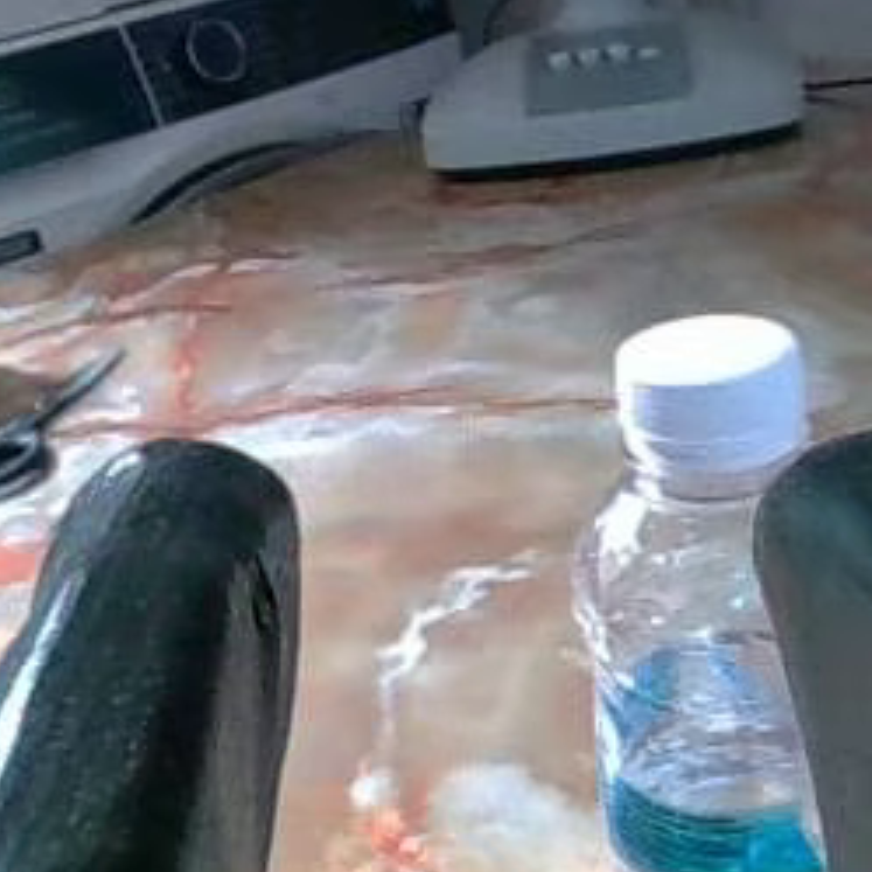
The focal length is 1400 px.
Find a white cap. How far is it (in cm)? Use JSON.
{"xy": [712, 390], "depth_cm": 21.6}
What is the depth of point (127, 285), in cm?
77.9
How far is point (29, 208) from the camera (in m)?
1.030
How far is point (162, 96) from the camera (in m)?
1.085
